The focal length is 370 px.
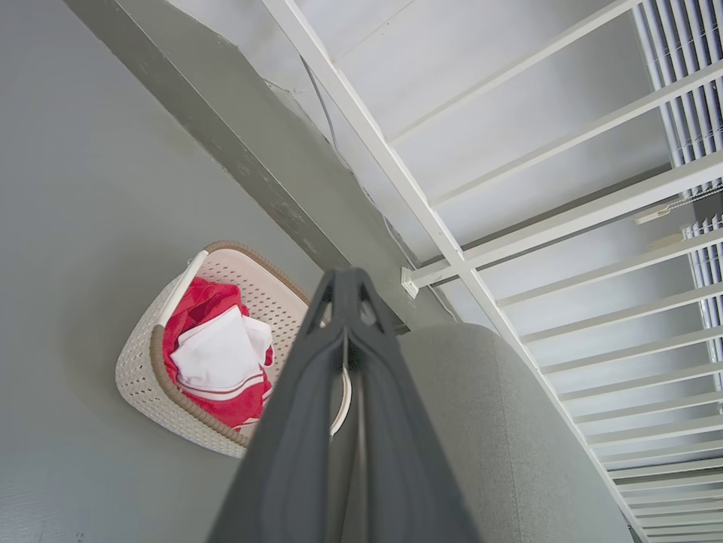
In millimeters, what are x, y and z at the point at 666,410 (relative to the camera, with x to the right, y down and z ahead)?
(1047, 477, 1308)

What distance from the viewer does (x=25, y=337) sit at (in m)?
0.360

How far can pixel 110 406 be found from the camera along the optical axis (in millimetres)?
407

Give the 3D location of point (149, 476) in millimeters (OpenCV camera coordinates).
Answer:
(-252, 245, 417)

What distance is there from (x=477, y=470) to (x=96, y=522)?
0.476 metres

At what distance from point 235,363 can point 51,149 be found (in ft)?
1.240

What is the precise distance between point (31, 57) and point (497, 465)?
879mm

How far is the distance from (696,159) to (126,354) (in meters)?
1.096

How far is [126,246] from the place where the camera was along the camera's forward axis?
0.488 metres

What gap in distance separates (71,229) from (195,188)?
0.755ft

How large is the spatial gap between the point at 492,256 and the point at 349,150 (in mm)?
478

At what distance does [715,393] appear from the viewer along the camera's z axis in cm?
119.3

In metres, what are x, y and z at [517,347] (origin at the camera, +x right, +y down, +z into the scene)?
(0.484, 0.235, 1.192)

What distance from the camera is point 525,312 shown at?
123.8 cm

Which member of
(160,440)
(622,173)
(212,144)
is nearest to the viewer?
(160,440)

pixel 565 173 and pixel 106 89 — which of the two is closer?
pixel 106 89

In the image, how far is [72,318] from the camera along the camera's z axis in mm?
404

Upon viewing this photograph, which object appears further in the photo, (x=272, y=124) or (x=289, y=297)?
(x=272, y=124)

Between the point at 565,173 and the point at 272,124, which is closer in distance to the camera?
the point at 272,124

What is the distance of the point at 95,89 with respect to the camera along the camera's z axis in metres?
0.520

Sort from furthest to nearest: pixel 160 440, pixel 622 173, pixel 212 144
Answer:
pixel 622 173
pixel 212 144
pixel 160 440

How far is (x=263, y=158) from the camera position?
0.704 meters

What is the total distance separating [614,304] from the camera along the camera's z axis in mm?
1177
